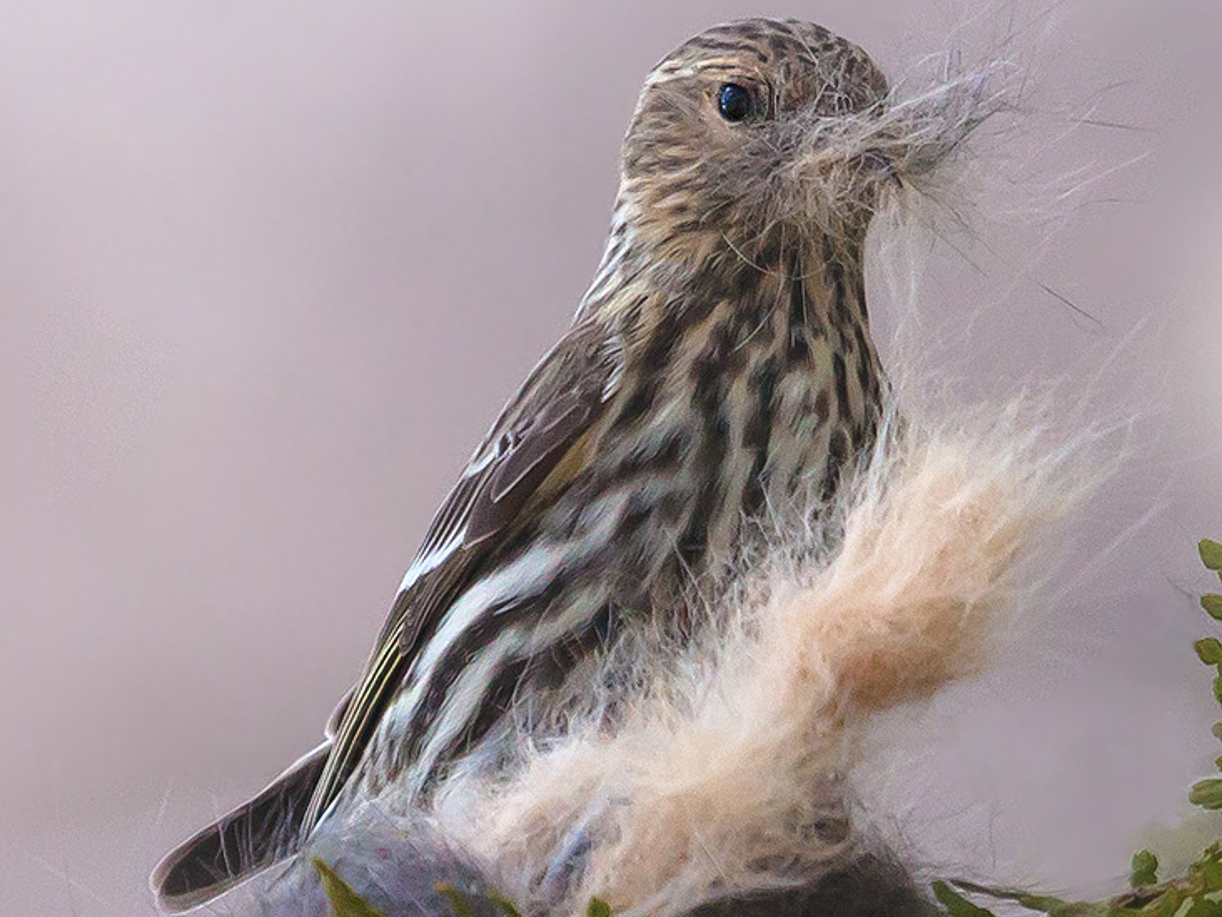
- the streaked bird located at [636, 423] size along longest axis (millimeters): 126
